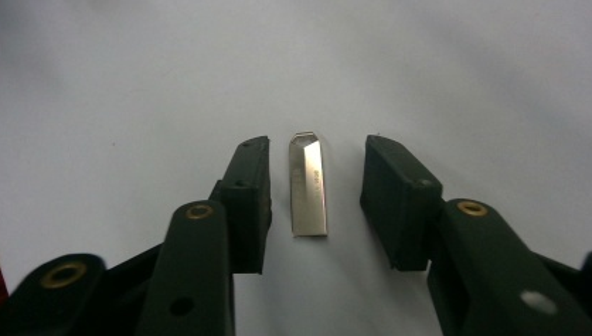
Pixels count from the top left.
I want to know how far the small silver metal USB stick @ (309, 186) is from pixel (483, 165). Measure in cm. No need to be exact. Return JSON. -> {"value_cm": 6}
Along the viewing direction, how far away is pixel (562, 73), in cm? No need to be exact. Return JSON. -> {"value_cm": 11}
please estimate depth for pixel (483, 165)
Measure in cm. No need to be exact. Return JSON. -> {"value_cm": 10}
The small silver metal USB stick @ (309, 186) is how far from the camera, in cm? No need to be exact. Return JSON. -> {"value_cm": 11}
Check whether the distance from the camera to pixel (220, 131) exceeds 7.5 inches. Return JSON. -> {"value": false}
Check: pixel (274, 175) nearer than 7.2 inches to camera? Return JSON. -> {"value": true}
